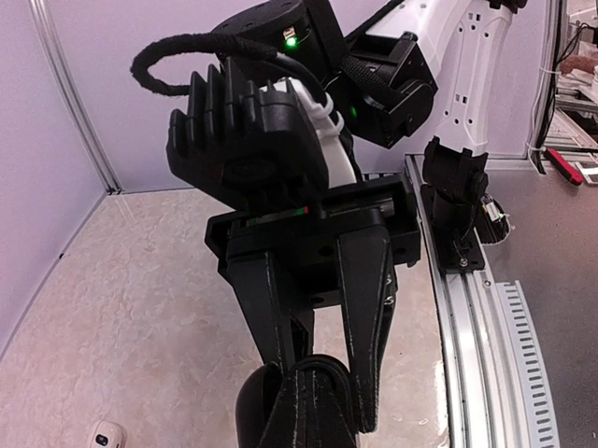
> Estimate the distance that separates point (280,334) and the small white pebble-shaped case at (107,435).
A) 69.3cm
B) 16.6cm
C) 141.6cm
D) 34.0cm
D)
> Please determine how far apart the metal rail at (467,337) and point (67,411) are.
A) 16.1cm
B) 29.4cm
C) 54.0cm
C)
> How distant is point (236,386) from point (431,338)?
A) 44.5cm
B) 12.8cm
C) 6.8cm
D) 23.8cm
D)
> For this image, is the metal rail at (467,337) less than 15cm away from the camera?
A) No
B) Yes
A)
